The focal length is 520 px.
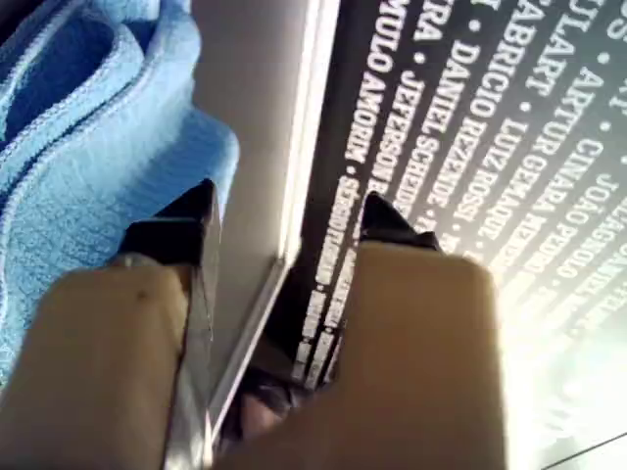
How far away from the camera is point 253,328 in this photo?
2.601ft

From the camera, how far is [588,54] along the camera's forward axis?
1.689ft

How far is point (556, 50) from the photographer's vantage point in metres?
0.523

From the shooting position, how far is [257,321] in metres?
0.797
